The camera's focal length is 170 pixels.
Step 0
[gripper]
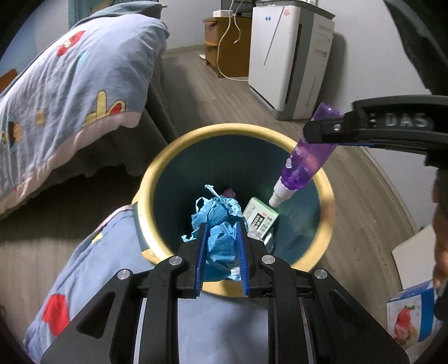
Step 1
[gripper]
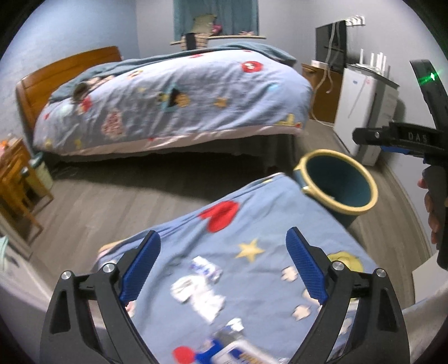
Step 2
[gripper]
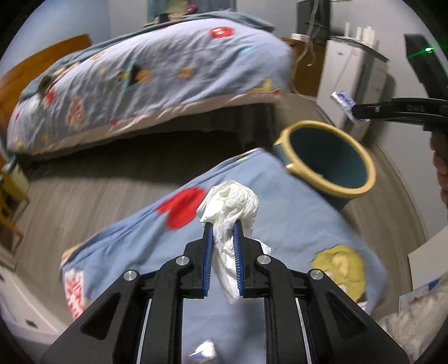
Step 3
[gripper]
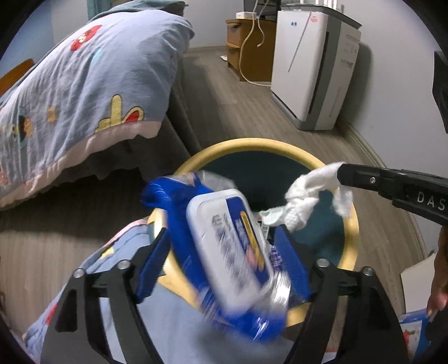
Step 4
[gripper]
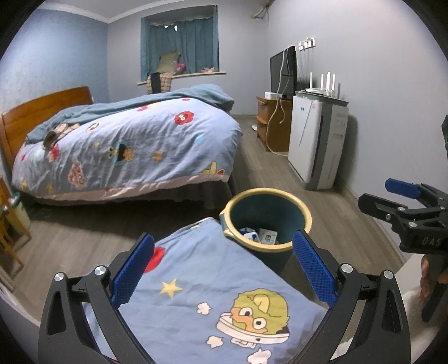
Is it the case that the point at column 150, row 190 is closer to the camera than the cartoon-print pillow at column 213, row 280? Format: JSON {"estimate": false}
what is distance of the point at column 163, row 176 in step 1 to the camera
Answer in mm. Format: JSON {"estimate_mm": 840}
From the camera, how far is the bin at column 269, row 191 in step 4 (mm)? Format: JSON {"estimate_mm": 585}
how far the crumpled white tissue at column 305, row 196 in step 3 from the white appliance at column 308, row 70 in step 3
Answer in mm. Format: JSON {"estimate_mm": 649}
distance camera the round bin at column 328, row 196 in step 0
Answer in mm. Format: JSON {"estimate_mm": 203}
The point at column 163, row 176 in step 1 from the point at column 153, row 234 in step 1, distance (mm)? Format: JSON {"estimate_mm": 783}
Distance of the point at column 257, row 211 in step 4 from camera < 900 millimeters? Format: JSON {"estimate": true}
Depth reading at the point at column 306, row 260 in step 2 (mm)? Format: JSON {"estimate_mm": 227}
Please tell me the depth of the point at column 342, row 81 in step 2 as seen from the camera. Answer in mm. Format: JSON {"estimate_mm": 675}
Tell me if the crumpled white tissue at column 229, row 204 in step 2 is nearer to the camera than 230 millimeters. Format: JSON {"estimate": true}
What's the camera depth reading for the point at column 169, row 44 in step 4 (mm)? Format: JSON {"estimate_mm": 2620}
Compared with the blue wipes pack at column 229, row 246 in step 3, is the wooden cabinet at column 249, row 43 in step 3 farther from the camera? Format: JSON {"estimate": true}
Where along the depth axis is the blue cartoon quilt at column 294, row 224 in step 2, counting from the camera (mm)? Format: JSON {"estimate_mm": 268}
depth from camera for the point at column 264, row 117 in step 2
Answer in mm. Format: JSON {"estimate_mm": 533}
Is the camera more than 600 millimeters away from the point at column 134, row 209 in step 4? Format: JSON {"estimate": true}
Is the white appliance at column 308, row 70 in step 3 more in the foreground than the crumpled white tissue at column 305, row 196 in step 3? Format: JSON {"estimate": false}
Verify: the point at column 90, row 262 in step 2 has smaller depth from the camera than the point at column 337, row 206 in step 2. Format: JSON {"estimate": true}
